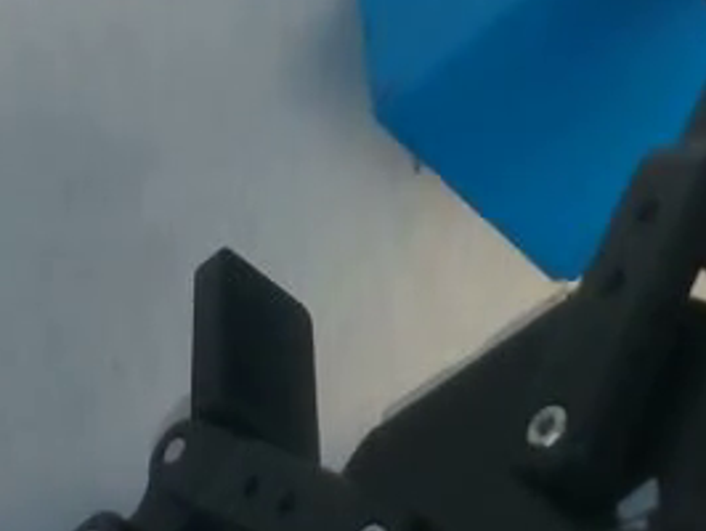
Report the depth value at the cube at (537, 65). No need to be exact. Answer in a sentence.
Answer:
The camera sees the cube at (537, 65) at a depth of 24 centimeters.
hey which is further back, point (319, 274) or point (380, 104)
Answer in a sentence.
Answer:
For point (319, 274) versus point (380, 104), the deeper object is point (319, 274).
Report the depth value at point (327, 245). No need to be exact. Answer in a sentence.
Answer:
The depth at point (327, 245) is 33 centimeters.
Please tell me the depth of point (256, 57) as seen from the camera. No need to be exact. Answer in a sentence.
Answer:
Point (256, 57) lies at roughly 30 centimeters from the camera.
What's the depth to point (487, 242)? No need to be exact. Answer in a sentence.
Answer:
The camera sees point (487, 242) at a depth of 33 centimeters.
